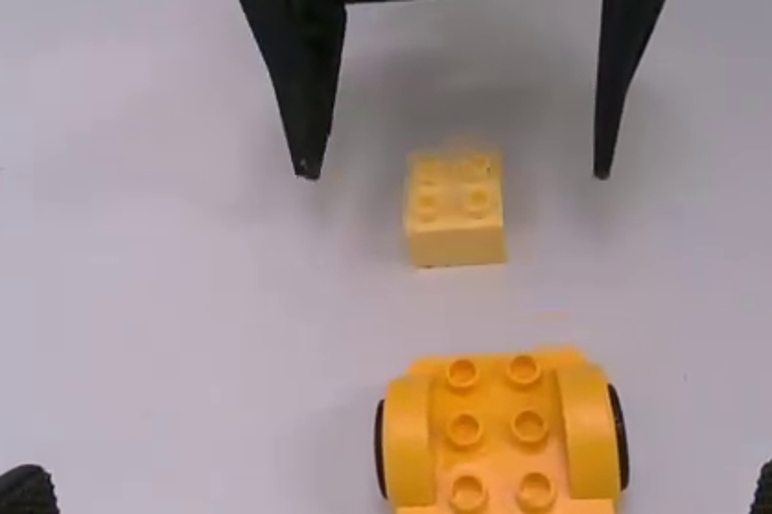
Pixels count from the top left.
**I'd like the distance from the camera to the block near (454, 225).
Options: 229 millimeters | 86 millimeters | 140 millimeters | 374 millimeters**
229 millimeters

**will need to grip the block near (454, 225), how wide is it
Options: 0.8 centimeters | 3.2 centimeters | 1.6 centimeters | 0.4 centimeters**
3.2 centimeters

